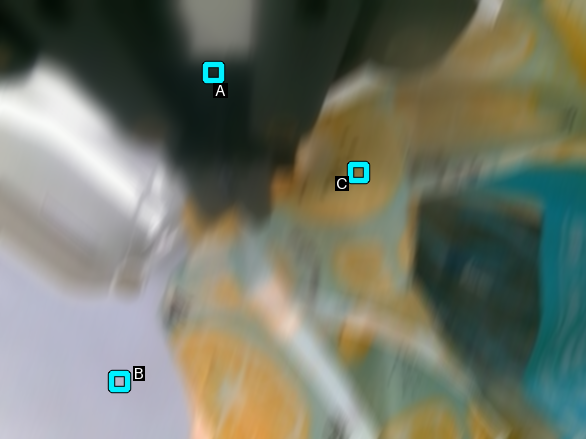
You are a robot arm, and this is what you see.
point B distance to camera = 230mm
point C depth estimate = 103mm
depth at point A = 81mm
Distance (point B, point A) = 213mm
